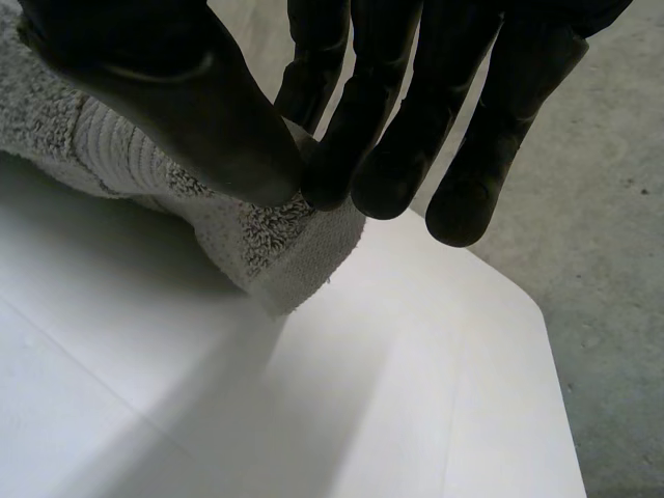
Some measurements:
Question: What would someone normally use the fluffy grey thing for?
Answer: It's a towel, normally used for drying things off.

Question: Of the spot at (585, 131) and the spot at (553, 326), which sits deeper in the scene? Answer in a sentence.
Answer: I'd go with the spot at (553, 326).

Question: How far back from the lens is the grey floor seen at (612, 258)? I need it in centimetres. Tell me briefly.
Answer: Somewhere near 58.7 cm.

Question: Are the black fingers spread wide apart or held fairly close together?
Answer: Fairly close together

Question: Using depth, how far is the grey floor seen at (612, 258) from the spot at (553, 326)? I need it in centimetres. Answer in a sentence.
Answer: I get 13.6 cm.

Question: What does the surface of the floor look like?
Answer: Mottled grey, like concrete

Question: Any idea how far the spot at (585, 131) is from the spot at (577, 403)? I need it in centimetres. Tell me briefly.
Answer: Roughly 43.9 cm in a straight line.

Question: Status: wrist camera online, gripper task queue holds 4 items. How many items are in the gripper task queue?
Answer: The gripper task queue holds 4 items.

